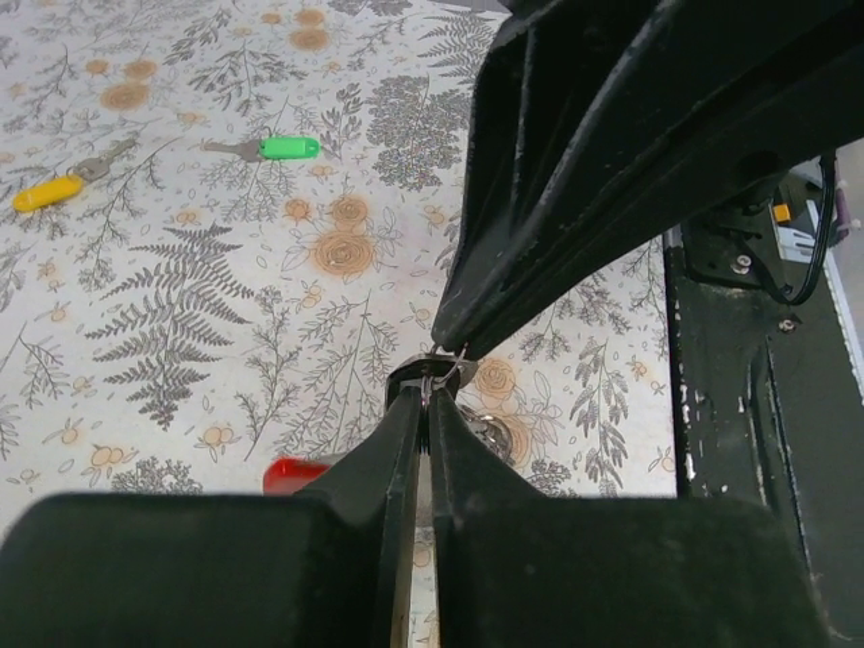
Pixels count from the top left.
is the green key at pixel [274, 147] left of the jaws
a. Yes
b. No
a
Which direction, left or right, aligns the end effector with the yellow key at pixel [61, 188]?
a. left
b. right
a
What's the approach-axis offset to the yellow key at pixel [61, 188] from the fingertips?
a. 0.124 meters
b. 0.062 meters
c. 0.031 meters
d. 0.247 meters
d
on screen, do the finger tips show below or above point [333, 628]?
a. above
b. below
a
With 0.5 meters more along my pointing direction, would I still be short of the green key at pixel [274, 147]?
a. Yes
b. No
b
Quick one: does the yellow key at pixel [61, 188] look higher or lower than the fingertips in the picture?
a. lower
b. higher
b
